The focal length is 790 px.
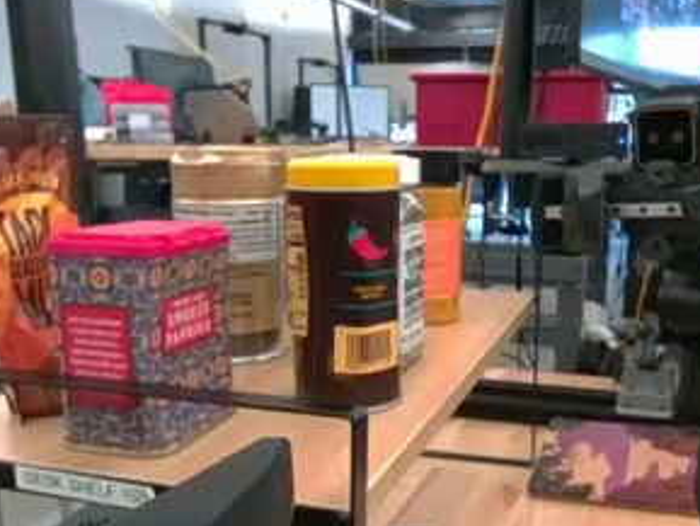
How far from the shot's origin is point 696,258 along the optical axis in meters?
0.656

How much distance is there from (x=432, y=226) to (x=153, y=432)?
0.250m

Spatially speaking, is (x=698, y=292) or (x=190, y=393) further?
(x=698, y=292)

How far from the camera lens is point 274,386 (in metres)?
0.376

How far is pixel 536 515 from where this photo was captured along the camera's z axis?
54.3 cm

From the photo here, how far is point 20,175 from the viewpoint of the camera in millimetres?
343

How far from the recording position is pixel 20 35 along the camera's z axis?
1890 mm

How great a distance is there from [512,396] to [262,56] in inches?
189.37

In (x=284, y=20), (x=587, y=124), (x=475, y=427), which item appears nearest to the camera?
(x=475, y=427)

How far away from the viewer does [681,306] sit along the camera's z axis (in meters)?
0.665

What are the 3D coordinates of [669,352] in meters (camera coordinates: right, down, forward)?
(0.336, 0.093, 0.789)

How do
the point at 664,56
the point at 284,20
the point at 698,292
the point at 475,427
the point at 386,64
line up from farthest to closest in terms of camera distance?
the point at 284,20, the point at 386,64, the point at 664,56, the point at 475,427, the point at 698,292

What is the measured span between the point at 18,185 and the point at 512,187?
2.909 ft

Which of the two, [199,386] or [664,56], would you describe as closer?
[199,386]

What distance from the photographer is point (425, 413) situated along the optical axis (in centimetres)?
33.8

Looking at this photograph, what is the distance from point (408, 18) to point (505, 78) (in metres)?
4.065

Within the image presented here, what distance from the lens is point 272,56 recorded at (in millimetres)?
5404

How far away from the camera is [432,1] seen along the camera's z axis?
499.3 cm

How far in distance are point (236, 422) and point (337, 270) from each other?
0.076m

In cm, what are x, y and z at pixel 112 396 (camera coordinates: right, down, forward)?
(-8.6, 4.9, 29.3)

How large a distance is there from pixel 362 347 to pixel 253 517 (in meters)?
0.244

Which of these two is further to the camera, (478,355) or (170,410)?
(478,355)

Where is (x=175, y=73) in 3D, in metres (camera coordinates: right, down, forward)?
(-0.909, -0.991, 4.395)
